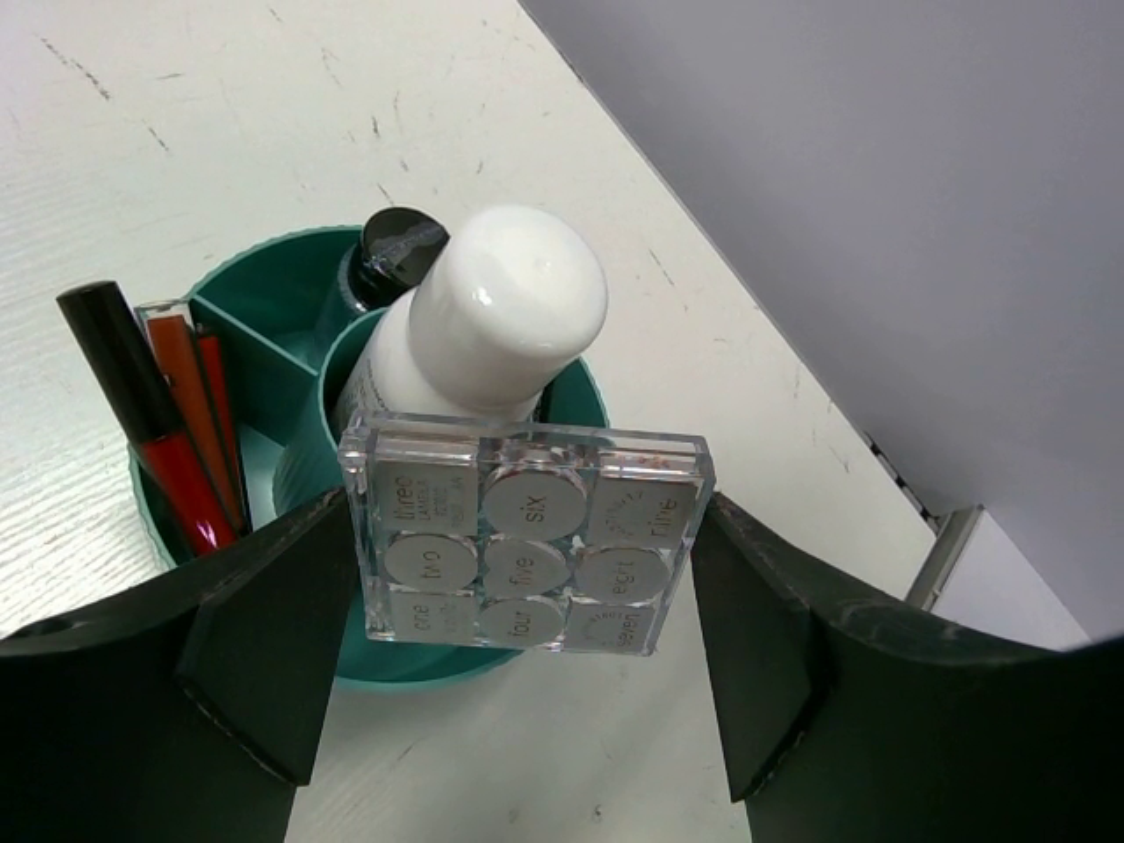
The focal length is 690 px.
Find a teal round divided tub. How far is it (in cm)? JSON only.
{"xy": [264, 299], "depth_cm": 23.0}
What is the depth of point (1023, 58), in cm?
35.6
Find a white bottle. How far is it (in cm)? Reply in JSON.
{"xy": [510, 306], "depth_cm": 13.0}
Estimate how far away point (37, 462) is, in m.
0.24
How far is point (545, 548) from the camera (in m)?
0.14
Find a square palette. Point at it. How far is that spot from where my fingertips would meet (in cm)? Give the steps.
Where the fingertips would meet: pixel (524, 505), depth ≈ 14.9 cm
Square palette: pixel (513, 536), depth ≈ 14.0 cm
Ahead = object depth − fingertip depth = 14.0 − 14.9 = -0.9 cm
Right of the fingertips ≈ -0.2 cm
Down from the fingertips ≈ 0.5 cm
Total distance = √(ahead² + right² + down²) = √((-0.9)² + (-0.2)² + 0.5²) = 1.0 cm
